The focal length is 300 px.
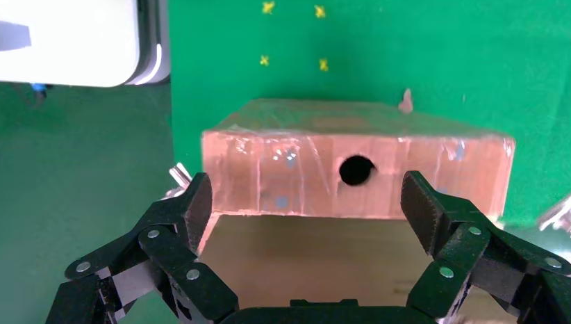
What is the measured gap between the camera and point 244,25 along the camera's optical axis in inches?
14.33

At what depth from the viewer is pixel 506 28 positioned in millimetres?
355

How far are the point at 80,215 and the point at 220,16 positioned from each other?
0.46 meters

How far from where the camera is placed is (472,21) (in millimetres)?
353

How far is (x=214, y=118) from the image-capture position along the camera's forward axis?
39.7cm

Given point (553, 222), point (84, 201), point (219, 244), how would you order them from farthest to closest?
point (84, 201) → point (553, 222) → point (219, 244)

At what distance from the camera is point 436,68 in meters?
0.37

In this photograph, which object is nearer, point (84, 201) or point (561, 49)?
point (561, 49)

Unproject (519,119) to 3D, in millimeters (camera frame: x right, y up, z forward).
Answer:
(303, 55, 386)

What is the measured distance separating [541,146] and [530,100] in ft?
0.22

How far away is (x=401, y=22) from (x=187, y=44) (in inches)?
10.20

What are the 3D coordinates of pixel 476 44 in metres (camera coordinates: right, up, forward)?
(0.230, 0.142, 0.360)

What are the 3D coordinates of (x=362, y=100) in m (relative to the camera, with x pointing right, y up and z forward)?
(0.099, 0.078, 0.385)

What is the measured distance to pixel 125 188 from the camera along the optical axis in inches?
21.35

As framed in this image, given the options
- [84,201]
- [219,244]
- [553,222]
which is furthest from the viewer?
[84,201]

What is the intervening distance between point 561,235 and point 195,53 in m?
0.56

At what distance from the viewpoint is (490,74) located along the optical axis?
369 mm

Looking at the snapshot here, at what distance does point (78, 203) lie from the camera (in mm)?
556

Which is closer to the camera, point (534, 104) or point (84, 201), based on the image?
point (534, 104)

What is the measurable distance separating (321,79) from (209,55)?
142 millimetres

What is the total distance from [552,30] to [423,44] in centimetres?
15.3

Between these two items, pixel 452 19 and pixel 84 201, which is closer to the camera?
pixel 452 19

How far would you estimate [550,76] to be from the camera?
371 millimetres
